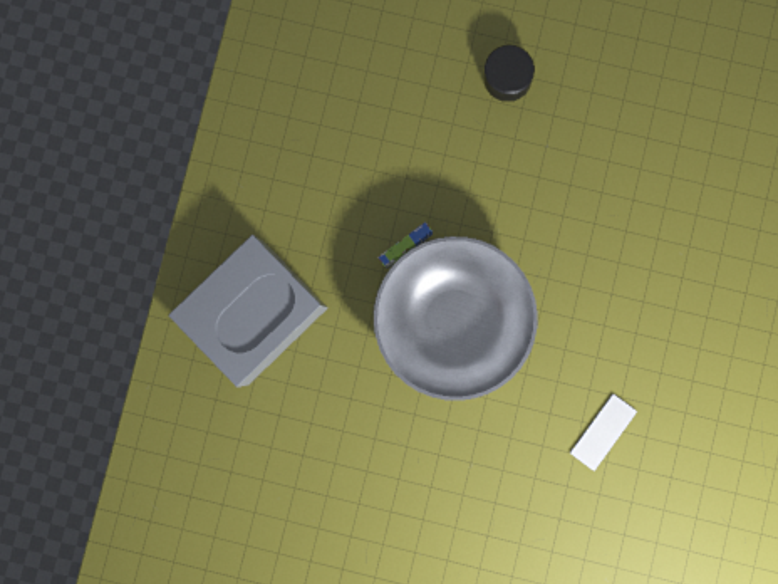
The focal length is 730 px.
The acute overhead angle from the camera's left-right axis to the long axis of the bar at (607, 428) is 53°.
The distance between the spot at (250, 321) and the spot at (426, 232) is 17cm.
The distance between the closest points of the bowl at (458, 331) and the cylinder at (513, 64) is 14cm.
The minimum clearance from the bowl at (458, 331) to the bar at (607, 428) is 9cm.
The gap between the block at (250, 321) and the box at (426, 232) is 6cm.
